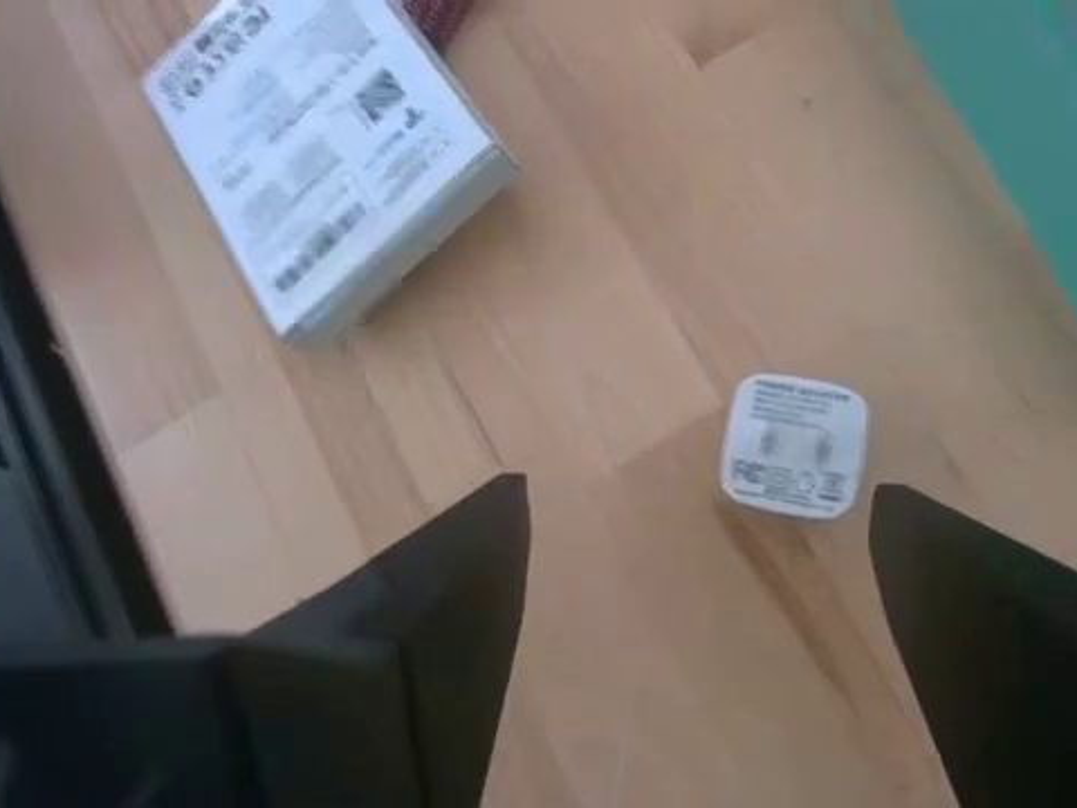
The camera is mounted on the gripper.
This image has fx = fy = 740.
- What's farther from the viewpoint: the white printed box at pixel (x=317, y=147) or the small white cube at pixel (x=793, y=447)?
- The white printed box.
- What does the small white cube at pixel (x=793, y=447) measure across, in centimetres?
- 3.2 centimetres.
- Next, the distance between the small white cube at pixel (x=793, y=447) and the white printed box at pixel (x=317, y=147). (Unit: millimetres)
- 165 millimetres.
